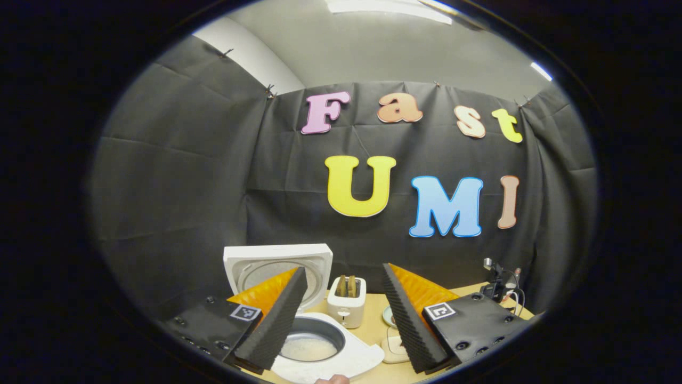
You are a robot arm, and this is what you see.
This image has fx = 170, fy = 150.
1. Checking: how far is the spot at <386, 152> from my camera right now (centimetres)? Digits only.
79.1
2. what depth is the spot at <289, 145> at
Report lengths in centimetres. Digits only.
93.4
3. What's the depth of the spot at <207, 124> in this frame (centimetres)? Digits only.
60.9
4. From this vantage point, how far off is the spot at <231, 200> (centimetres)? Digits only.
80.7
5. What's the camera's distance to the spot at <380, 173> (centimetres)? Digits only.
76.9
